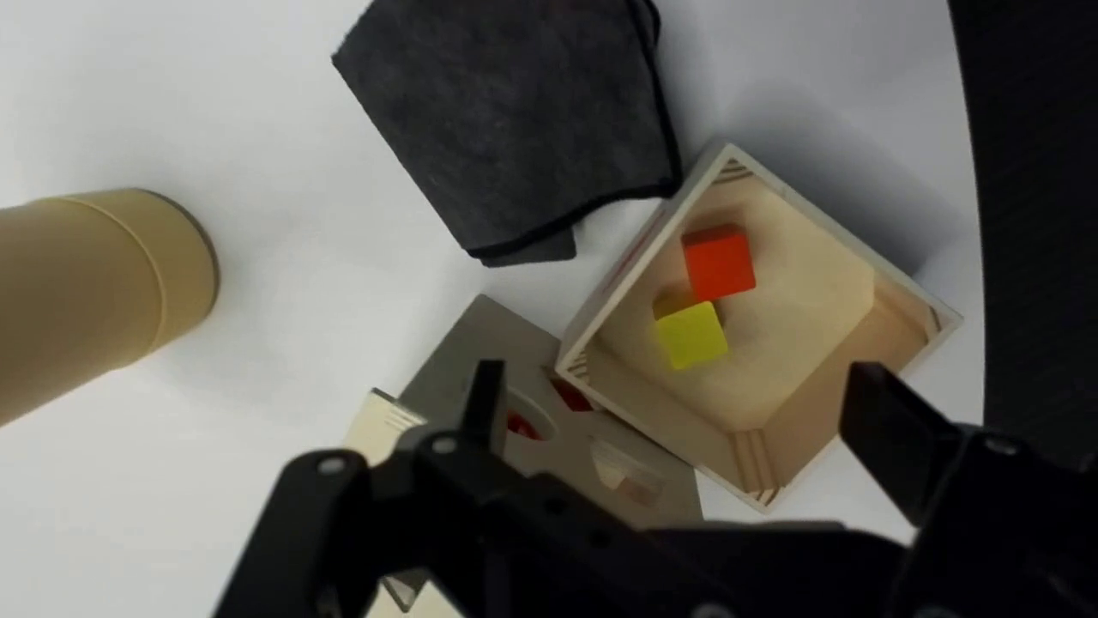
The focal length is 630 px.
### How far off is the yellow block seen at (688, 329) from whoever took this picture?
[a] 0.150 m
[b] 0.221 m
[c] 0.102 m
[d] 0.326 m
d

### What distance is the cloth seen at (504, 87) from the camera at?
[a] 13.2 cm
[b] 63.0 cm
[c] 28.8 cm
c

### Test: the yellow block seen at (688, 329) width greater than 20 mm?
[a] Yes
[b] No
a

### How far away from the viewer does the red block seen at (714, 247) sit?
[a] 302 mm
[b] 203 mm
a

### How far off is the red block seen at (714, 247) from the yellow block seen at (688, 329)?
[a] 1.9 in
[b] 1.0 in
a

